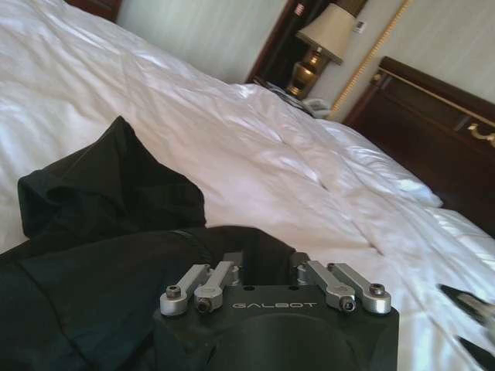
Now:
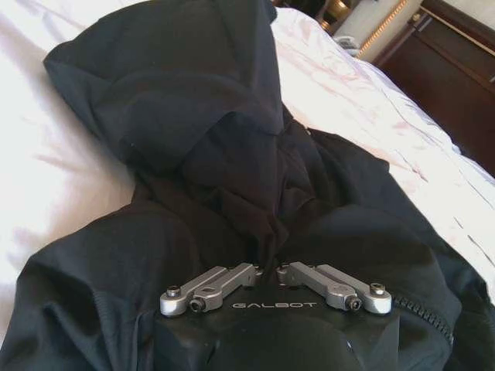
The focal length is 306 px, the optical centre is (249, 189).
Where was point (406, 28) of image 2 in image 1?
[370, 88]
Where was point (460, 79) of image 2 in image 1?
[427, 129]
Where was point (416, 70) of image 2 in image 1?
[385, 124]
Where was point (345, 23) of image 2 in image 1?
[314, 87]
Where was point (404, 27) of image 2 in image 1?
[367, 86]
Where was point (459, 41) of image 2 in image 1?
[419, 95]
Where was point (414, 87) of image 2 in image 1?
[386, 140]
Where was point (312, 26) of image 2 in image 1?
[272, 99]
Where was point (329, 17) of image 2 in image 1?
[298, 83]
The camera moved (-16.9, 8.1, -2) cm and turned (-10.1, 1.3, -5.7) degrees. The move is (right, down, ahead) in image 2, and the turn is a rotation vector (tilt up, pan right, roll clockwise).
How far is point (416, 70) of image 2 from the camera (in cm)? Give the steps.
Match in image 1: (385, 124)
Lens distortion: small
Corrected for the turn = (385, 124) rotated by (10.1, -1.3, 5.7) degrees = (392, 80)
Parallax in x = 392 - 416 = -24 px
Pixels from centre = 392 - 249 = 143 px
Depth = (focal length · move right - pixels from centre · move ahead) / parallax = (306 · (-16.9) - 143 · (-2)) / (-24) = (-5171.4 - (-286)) / (-24) = -4885.4 / (-24) = 203.6 cm
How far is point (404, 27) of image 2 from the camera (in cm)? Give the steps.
Match in image 1: (367, 86)
Lens distortion: small
Corrected for the turn = (367, 86) rotated by (10.1, -1.3, 5.7) degrees = (381, 36)
Parallax in x = 381 - 404 = -23 px
Pixels from centre = 381 - 249 = 132 px
Depth = (focal length · move right - pixels from centre · move ahead) / parallax = (306 · (-16.9) - 132 · (-2)) / (-23) = (-5171.4 - (-264)) / (-23) = -4907.4 / (-23) = 213.4 cm
